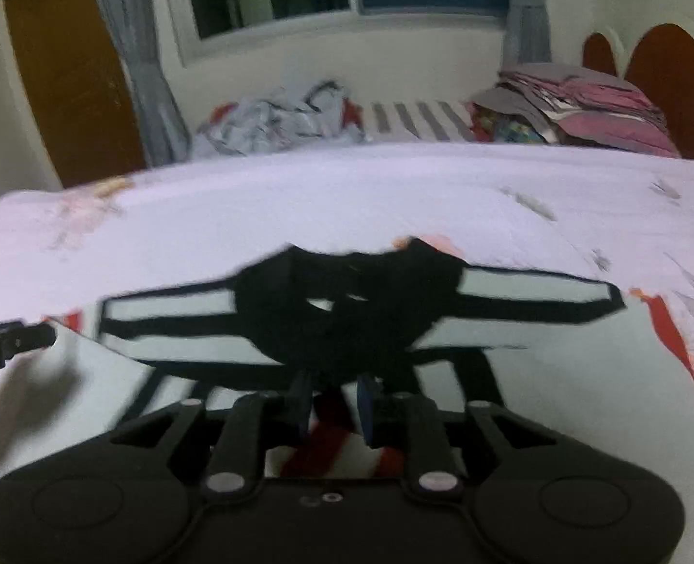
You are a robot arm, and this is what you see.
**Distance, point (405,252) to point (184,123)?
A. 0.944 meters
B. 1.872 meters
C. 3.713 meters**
B.

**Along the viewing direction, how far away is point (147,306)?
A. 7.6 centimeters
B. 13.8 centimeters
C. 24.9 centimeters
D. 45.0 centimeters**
C.

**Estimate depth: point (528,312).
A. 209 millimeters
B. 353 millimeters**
A.

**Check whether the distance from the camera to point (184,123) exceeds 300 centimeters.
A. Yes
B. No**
B.

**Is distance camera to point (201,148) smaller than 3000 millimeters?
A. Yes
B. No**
A.

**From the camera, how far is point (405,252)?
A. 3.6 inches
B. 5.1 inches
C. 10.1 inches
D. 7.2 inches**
C.

